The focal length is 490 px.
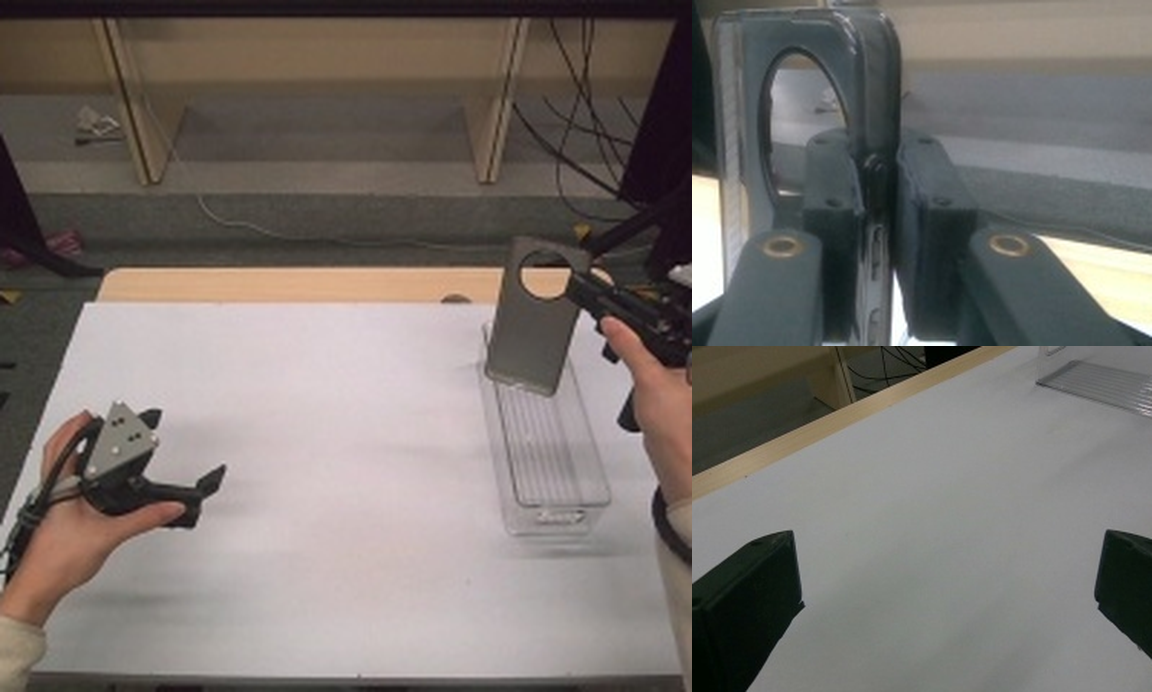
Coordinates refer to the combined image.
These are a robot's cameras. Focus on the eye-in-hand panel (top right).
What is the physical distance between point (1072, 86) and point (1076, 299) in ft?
7.655

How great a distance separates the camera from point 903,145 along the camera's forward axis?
108mm

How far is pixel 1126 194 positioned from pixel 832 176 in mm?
1642

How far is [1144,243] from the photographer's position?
166.0cm

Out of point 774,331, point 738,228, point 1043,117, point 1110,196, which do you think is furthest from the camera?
point 1043,117

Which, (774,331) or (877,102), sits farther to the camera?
(877,102)

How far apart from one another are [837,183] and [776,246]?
0.018m

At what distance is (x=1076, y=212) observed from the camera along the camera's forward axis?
1697 millimetres

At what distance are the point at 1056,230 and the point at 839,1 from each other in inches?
41.74

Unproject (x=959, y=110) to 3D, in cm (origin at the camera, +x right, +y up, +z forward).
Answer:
(15.5, 26.8, 216.2)

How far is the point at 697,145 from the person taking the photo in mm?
1518

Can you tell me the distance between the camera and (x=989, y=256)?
74 mm

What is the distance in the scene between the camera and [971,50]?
1.621 metres

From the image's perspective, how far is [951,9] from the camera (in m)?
1.550

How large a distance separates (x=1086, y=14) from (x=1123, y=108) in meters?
0.718

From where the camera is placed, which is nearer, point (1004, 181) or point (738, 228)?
point (738, 228)

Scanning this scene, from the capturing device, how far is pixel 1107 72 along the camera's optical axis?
154.1 cm

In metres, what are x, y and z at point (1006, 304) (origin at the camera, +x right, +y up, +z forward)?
(0.010, -0.016, 0.065)

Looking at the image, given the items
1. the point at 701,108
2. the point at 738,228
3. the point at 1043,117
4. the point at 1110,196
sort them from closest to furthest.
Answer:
the point at 738,228, the point at 701,108, the point at 1110,196, the point at 1043,117

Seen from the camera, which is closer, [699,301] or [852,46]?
[852,46]

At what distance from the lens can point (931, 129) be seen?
2053 millimetres

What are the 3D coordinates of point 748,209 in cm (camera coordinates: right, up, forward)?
(-5.7, -1.2, 15.5)

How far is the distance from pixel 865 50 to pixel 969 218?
0.040m
